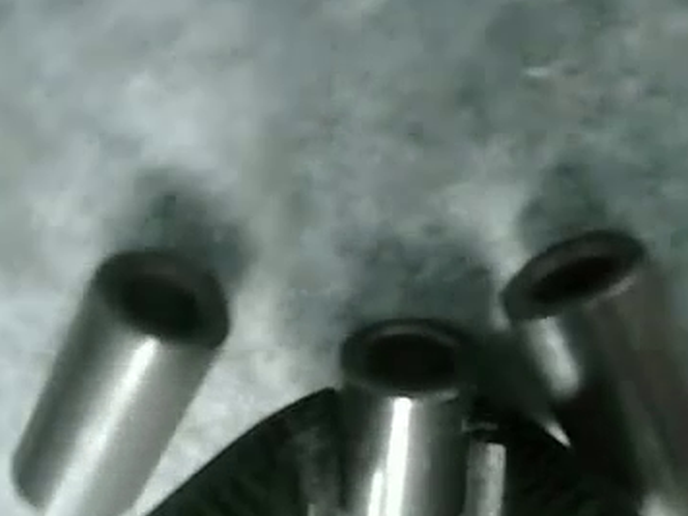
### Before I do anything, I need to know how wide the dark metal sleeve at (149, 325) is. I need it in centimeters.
~1.6 cm

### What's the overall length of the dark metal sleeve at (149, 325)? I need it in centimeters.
~3.8 cm

